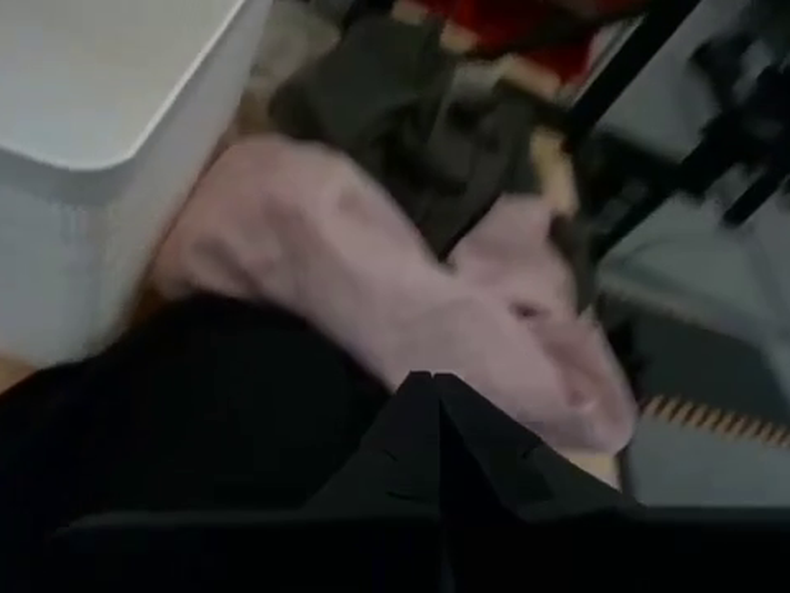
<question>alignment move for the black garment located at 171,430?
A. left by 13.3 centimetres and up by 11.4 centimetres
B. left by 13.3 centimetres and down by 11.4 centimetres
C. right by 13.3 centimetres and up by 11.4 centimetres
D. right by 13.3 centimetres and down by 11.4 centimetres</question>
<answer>B</answer>
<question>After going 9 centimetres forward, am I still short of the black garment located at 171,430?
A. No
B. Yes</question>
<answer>B</answer>
